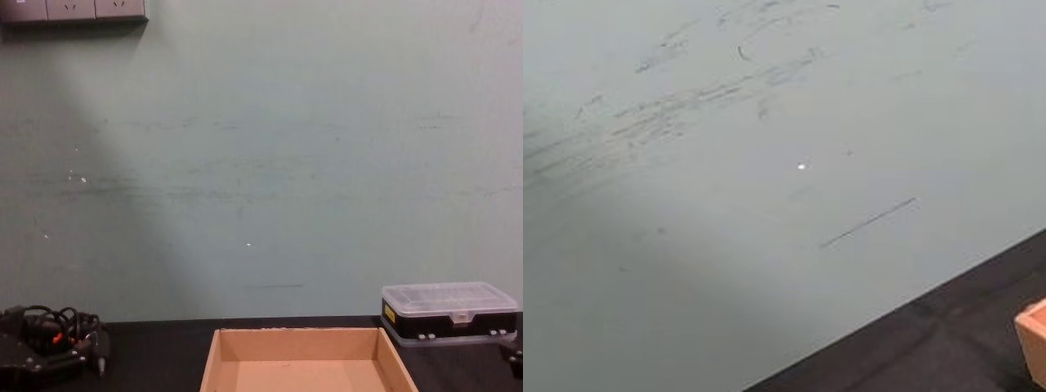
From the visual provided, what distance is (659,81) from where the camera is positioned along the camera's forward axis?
2.091 feet

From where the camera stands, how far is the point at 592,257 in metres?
0.643

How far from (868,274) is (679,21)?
0.324 m

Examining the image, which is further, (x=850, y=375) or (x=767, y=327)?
(x=767, y=327)

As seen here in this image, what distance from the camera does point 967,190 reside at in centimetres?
75.9

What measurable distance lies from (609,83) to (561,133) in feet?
0.204

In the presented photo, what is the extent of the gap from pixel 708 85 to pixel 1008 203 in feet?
1.219

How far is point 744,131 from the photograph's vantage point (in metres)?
0.669

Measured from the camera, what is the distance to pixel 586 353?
657 millimetres

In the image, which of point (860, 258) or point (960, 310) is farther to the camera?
point (860, 258)

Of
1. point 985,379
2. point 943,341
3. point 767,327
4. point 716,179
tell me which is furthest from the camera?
point 767,327

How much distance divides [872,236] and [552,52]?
36.4 centimetres

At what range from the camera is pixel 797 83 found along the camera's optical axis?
677 millimetres

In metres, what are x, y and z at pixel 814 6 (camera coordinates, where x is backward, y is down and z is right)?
(-0.668, -0.179, 0.029)

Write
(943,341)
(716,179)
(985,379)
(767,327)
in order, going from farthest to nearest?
(767,327), (716,179), (943,341), (985,379)

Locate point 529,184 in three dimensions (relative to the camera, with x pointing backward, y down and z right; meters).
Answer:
(-0.617, -0.009, -0.231)

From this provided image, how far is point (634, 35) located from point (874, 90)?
0.242 meters

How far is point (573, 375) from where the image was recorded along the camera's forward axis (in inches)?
25.88

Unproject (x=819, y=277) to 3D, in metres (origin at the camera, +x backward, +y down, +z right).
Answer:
(-0.721, 0.088, 0.038)

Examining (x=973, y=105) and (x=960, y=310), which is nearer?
(x=960, y=310)

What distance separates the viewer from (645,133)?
64.1 centimetres

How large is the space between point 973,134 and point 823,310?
0.251 meters

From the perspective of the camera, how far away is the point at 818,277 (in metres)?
0.720
